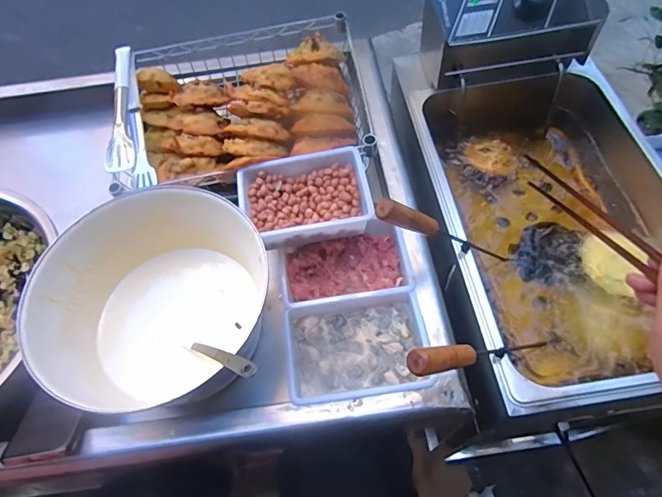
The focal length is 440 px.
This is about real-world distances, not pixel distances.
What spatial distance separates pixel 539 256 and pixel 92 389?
2.064ft

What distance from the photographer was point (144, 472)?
0.568 meters

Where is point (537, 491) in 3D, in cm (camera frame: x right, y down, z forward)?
(54.2, 63.9, 116.8)

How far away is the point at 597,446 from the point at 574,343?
684 mm

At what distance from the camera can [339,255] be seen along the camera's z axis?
63.9 cm

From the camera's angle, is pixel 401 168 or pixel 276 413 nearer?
pixel 276 413

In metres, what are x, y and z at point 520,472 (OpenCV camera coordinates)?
(0.520, 0.614, 1.219)

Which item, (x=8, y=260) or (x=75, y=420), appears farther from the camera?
(x=8, y=260)

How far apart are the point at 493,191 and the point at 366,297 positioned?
32.2 cm

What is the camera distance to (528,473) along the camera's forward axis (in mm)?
1199

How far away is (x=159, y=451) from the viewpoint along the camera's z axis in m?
0.500

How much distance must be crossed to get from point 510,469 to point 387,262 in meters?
0.961

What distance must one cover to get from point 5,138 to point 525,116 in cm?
102.2

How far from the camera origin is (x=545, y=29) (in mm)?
700

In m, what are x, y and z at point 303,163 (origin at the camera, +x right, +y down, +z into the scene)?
(-0.040, -0.123, 0.631)

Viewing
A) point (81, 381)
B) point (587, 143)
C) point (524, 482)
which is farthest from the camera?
point (524, 482)

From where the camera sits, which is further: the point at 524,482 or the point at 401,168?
the point at 524,482

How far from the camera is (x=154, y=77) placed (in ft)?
2.438

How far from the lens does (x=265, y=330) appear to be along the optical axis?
0.606 m

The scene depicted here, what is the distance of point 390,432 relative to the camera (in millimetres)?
527

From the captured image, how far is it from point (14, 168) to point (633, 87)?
2.213 m

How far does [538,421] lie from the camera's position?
1068 mm

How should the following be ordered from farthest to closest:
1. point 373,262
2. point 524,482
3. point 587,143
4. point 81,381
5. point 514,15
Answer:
1. point 524,482
2. point 587,143
3. point 514,15
4. point 373,262
5. point 81,381
